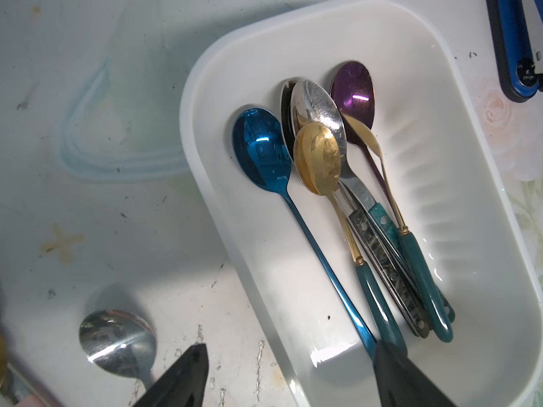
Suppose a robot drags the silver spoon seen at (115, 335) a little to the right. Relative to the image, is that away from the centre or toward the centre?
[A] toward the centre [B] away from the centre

A

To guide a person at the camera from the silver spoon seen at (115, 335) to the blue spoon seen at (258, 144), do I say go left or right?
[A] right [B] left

A

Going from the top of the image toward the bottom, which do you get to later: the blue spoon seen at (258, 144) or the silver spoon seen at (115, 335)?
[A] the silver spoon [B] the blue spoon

A

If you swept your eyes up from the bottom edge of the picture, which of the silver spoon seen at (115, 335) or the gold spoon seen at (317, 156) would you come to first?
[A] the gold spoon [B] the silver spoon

B

